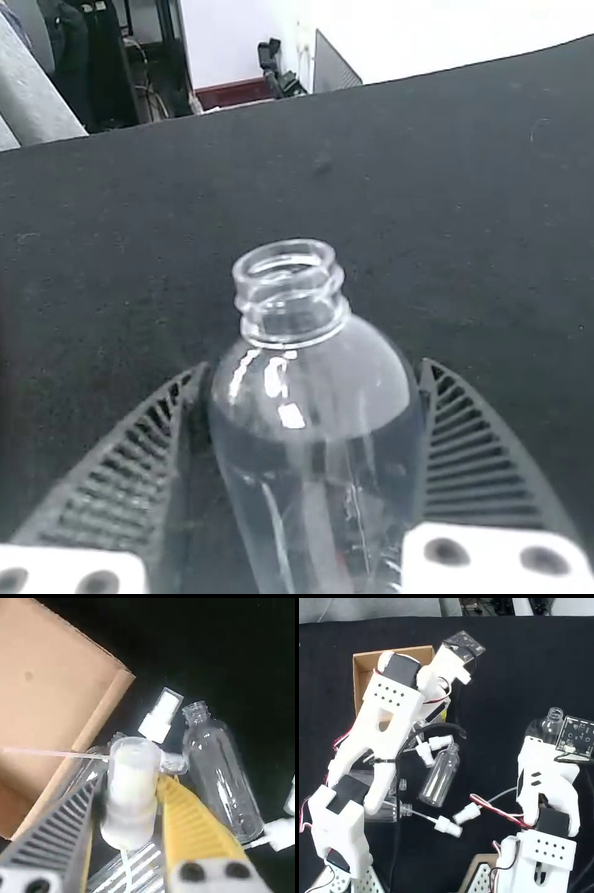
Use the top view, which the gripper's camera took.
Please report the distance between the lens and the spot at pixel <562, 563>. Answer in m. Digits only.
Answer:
0.074
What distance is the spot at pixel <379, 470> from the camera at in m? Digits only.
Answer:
0.109
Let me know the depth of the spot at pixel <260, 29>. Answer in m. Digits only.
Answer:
1.501
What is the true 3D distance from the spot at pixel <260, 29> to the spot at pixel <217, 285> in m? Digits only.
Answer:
1.389
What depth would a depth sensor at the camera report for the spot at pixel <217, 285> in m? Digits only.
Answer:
0.311
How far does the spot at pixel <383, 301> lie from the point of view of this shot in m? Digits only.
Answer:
0.298
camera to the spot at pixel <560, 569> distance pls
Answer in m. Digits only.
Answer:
0.073
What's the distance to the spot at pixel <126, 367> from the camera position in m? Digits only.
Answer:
0.279
